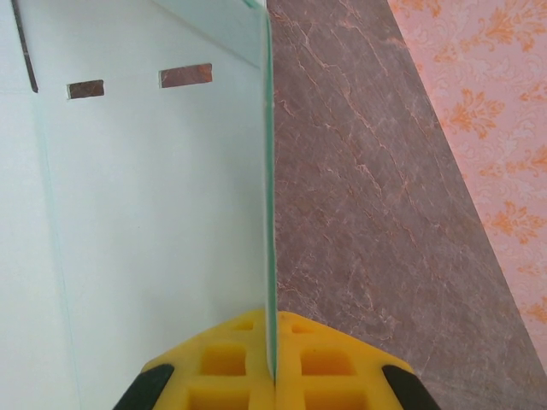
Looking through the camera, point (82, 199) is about 13.8 centimeters away.
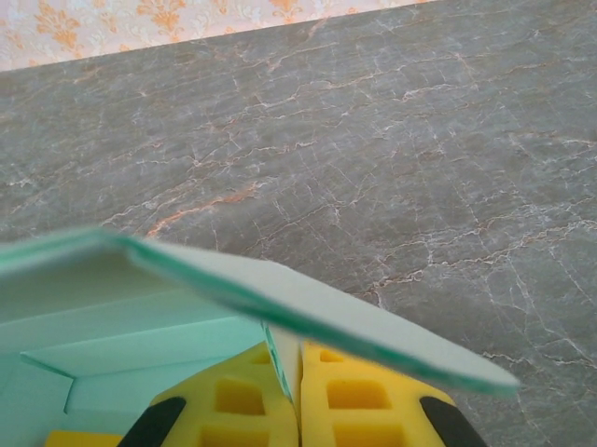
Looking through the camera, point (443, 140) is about 25.1 centimeters away.
